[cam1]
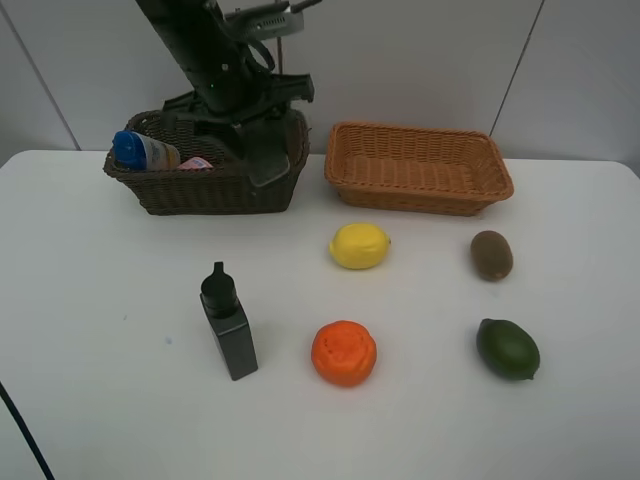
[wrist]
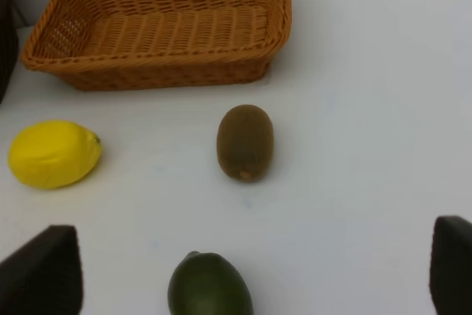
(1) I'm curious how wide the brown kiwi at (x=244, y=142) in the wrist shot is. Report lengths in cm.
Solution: 5.2 cm.
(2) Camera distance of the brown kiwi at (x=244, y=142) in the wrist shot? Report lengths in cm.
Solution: 44.4 cm.
